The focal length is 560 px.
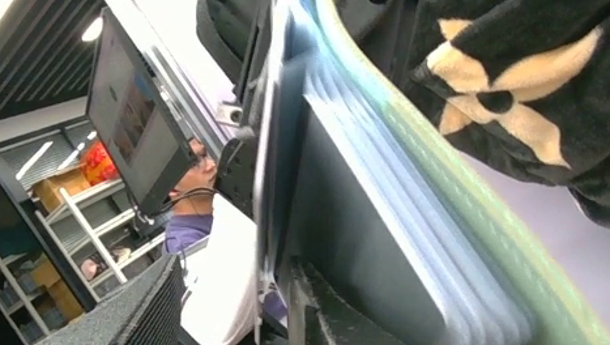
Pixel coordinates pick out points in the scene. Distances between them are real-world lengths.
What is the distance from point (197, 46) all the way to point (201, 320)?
0.393m

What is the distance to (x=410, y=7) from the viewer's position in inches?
10.38

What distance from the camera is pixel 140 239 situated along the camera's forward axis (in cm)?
448.3

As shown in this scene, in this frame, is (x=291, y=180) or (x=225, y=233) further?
(x=225, y=233)

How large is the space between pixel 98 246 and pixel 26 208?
2.176 feet

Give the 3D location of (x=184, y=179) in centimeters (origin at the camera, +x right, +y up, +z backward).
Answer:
(-16.8, -1.0, -77.1)

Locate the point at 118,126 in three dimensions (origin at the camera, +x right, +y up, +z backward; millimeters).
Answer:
(-268, 66, -789)

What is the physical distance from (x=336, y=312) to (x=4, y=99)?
4.808 meters

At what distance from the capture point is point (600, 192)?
467 mm

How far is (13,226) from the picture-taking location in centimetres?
428.5

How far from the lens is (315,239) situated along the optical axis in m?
0.137

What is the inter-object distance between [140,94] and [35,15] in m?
3.544

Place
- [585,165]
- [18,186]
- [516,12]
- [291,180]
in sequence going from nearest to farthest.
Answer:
1. [291,180]
2. [516,12]
3. [585,165]
4. [18,186]

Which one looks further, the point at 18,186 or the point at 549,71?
the point at 18,186

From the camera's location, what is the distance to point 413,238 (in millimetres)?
106

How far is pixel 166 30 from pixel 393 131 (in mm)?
700

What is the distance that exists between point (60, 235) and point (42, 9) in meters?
1.697

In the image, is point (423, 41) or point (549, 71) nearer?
point (549, 71)

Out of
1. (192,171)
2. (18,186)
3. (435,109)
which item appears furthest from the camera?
(18,186)

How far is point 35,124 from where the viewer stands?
4.533 metres

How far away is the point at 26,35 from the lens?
379.0 cm

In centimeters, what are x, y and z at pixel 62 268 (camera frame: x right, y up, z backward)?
(-188.4, -74.3, -418.0)

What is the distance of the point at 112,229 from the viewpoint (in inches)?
171.38
